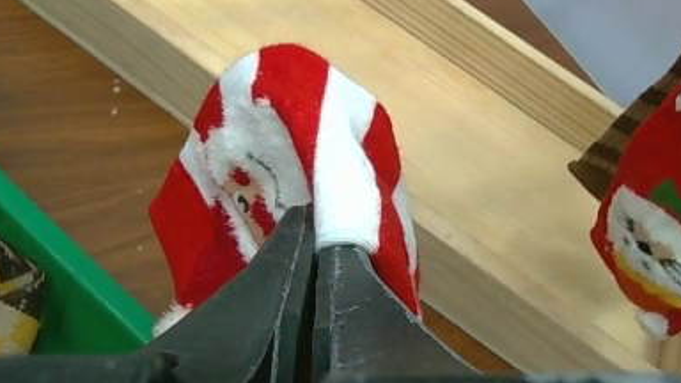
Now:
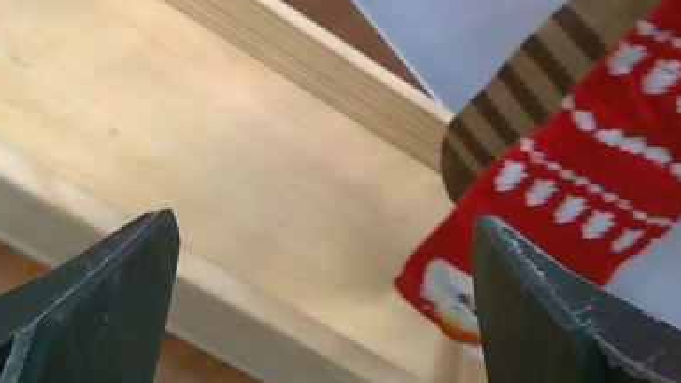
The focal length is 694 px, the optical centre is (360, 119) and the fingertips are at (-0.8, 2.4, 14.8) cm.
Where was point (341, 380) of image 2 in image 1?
[529, 321]
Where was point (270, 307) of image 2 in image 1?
[483, 255]
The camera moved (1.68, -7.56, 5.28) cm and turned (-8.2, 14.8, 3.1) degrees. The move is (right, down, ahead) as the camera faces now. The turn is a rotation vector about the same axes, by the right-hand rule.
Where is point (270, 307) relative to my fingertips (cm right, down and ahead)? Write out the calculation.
Same point in image 1: (483, 255)
Lens distortion: small
Without the rotation = (483, 255) rotated by (8.2, -14.8, -3.1) degrees = (306, 151)
Parallax in y = 151 - 307 = -156 px
Pixels from centre = 151 - 119 = 32 px
Depth = (focal length * move down - pixels from centre * move ahead) / parallax = (694 * (-7.56) - 32 * 5.28) / (-156) = (-5246.64 - 168.96) / (-156) = -5415.6 / (-156) = 34.7 cm
Right of the camera = (x - centre x) * depth / focal length = (270 - 360) * 34.7 / 694 = -4.5 cm
Down from the camera = (y - centre y) * depth / focal length = (307 - 119) * 34.7 / 694 = 9.4 cm
Offset = (right, down, depth) - fingertips = (-4.5, 9.4, 34.7) - (-0.8, 2.4, 14.8) = (-3.7, 7.0, 19.9) cm
Would closing now pinch that exact spot? no
